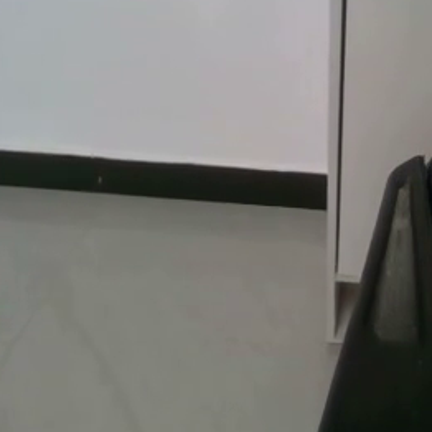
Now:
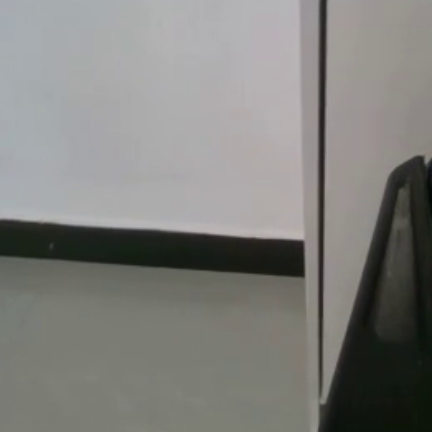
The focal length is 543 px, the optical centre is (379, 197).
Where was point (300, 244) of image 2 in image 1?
[323, 179]
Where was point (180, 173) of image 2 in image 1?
[215, 110]
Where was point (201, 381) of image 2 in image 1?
[235, 285]
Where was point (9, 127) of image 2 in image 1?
[72, 69]
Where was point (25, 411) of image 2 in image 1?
[88, 306]
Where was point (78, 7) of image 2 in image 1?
out of view
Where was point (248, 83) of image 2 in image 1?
[276, 27]
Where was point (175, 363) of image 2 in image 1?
[212, 272]
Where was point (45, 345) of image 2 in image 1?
[100, 258]
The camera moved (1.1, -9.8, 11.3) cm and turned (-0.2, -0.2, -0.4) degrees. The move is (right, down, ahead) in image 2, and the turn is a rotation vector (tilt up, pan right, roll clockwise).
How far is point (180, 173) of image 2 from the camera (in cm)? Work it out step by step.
In image 1: (215, 110)
Lens distortion: small
With the camera's turn undone = (215, 110) rotated by (0.2, 0.2, 0.4) degrees = (218, 107)
Shift in y = 107 - 173 = -66 px
Pixels from centre = 107 - 197 = -90 px
Depth = (focal length · move down - pixels from centre · move ahead) / shift = (543 · (-9.8) - (-90) · 11.3) / (-66) = (-5321.4 - (-1017)) / (-66) = -4304.4 / (-66) = 65.2 cm
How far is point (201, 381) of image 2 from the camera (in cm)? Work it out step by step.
In image 1: (235, 285)
Lens distortion: small
With the camera's turn undone = (235, 285) rotated by (0.2, 0.2, 0.4) degrees = (237, 282)
Shift in y = 282 - 381 = -99 px
Pixels from centre = 282 - 197 = 85 px
Depth = (focal length · move down - pixels from centre · move ahead) / shift = (543 · (-9.8) - 85 · 11.3) / (-99) = (-5321.4 - 960.5) / (-99) = -6281.9 / (-99) = 63.5 cm
